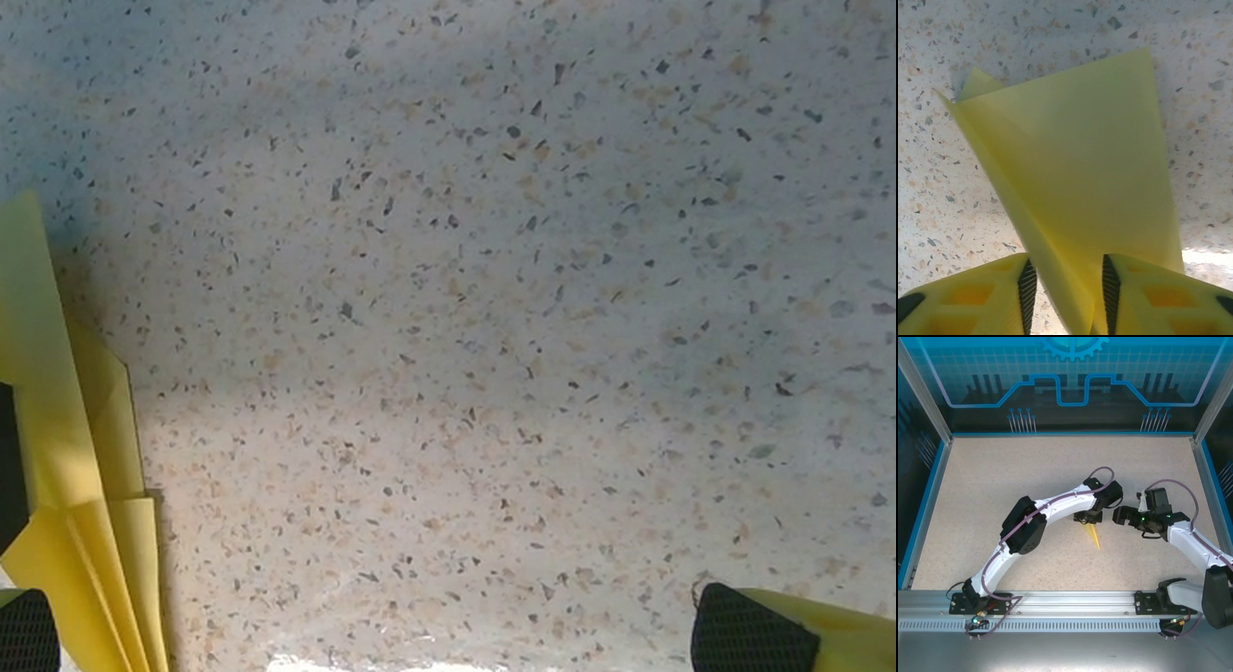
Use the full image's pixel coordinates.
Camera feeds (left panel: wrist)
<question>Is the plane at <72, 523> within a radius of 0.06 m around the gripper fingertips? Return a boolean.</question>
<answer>false</answer>
